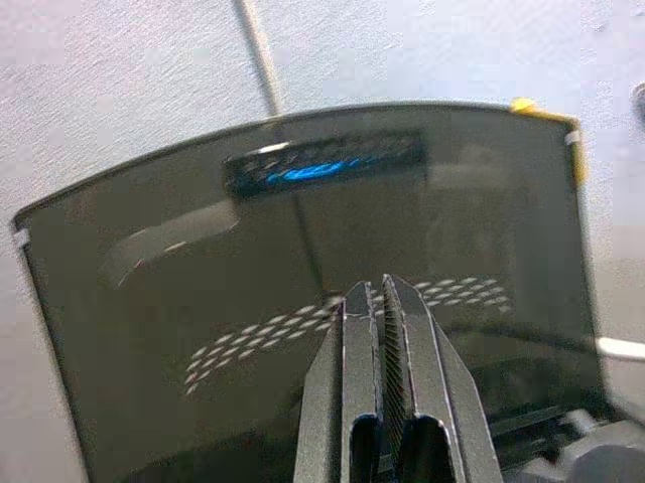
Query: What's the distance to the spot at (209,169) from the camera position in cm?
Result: The depth is 28 cm.
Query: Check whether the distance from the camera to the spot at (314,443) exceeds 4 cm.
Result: Yes.
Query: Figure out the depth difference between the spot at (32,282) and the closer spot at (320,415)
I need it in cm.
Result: The spot at (32,282) is 21 cm farther back.
